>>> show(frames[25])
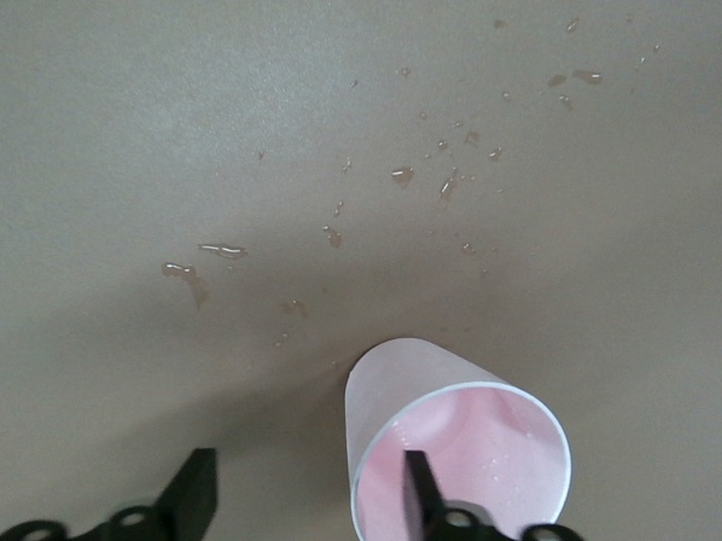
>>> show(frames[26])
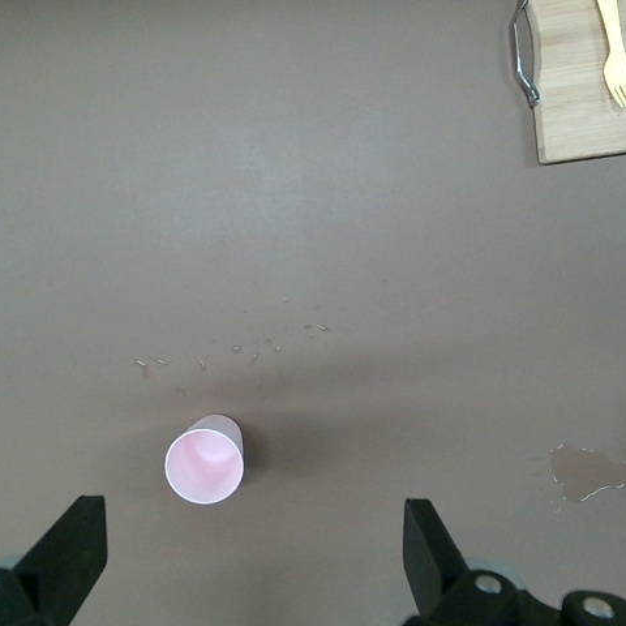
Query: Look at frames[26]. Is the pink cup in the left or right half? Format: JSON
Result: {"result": "left"}
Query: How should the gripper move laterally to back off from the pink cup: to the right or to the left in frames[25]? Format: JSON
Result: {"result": "left"}
